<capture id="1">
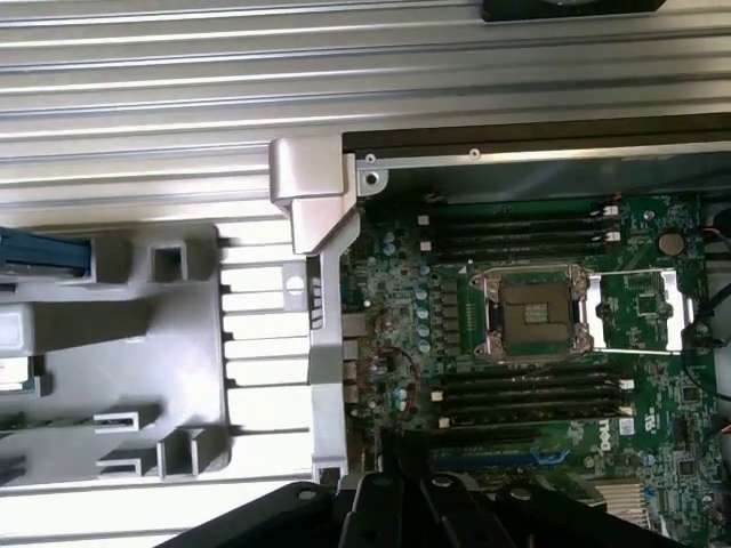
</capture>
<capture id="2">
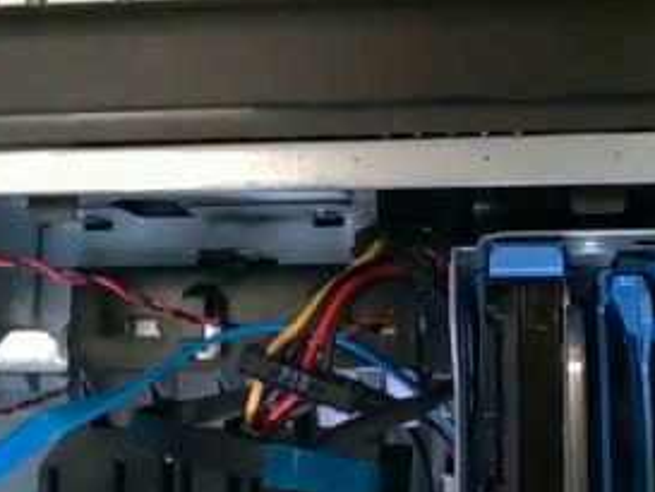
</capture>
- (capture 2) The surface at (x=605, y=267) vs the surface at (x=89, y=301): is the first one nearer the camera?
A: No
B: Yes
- B
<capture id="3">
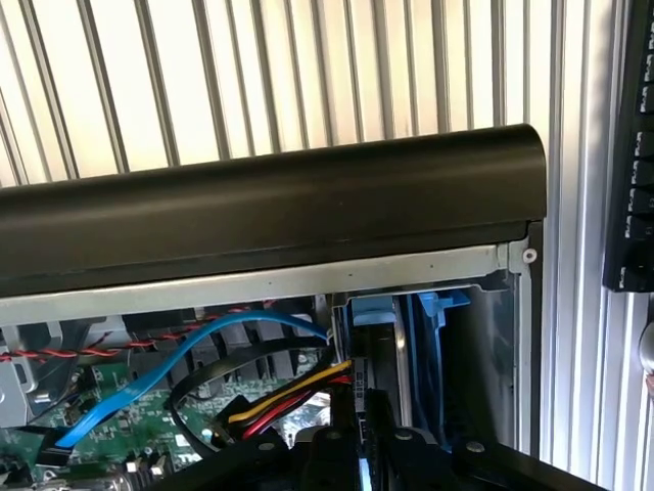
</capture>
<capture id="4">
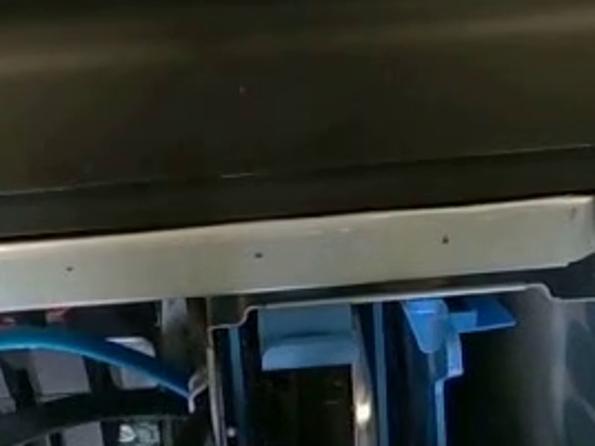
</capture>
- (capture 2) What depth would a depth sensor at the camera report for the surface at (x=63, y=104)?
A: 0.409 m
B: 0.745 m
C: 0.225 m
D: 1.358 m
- C
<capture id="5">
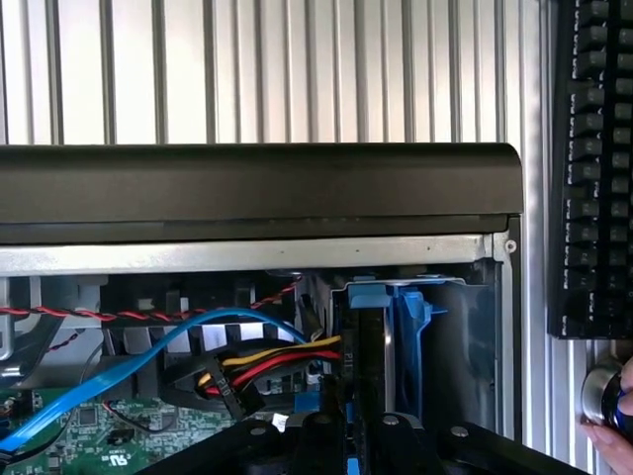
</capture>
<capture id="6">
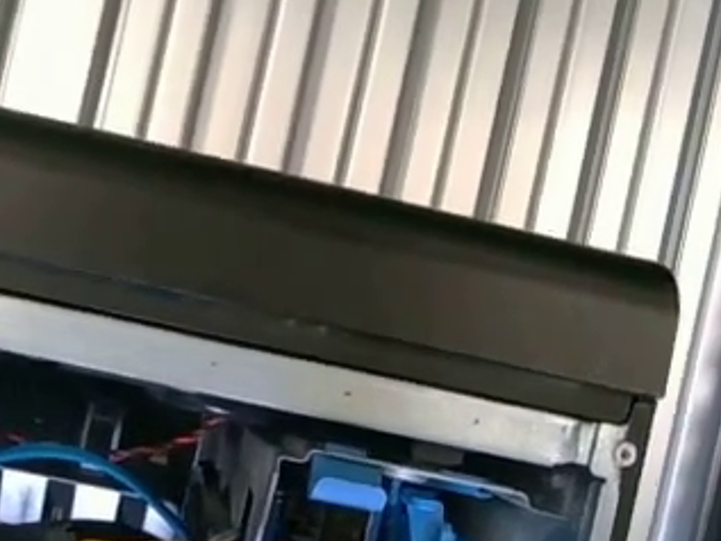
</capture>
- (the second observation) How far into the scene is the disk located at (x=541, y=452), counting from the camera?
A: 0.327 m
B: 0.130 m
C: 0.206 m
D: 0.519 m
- C
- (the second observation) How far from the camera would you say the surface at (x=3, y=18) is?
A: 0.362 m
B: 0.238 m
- B
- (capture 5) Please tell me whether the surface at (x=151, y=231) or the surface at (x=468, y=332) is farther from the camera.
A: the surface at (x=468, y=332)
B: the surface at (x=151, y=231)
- A
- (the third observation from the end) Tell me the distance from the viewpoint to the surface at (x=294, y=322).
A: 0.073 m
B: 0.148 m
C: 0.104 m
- B
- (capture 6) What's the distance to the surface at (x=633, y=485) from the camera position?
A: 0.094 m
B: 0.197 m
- B
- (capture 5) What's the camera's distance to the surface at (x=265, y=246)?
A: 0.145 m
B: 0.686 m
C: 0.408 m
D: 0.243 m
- A
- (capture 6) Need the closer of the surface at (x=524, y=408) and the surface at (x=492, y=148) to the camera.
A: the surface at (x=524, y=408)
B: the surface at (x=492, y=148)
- A
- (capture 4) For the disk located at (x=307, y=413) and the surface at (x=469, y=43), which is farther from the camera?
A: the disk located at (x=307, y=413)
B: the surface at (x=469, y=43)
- A
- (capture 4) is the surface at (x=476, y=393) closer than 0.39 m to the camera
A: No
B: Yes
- B
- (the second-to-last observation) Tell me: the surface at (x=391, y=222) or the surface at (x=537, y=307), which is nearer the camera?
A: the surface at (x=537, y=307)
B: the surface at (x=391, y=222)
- B
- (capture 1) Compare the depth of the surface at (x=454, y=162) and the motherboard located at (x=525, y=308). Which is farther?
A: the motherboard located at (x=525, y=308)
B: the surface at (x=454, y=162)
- A
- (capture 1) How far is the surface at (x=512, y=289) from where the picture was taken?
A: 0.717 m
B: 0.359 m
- B
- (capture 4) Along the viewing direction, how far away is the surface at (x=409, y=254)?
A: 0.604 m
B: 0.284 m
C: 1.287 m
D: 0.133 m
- D
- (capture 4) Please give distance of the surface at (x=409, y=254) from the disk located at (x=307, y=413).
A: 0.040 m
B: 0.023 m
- A
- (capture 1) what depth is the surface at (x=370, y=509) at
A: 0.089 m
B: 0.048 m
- A
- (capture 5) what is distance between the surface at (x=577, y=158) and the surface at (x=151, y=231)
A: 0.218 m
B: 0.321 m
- B
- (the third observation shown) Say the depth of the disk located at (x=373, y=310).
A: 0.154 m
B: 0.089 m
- A
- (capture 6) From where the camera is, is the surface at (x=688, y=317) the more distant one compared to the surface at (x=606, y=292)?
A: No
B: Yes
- B
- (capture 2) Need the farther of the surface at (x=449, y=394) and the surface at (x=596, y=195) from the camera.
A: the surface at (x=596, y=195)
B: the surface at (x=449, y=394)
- B
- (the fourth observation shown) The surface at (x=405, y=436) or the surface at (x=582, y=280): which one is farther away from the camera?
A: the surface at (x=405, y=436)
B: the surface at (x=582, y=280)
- A
